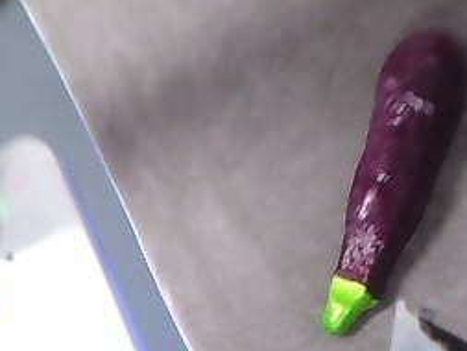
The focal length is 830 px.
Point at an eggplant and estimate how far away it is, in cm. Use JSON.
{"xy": [397, 174], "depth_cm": 41.7}
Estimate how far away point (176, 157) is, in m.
0.514
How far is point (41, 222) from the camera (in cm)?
54.0
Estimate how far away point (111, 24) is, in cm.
58.0
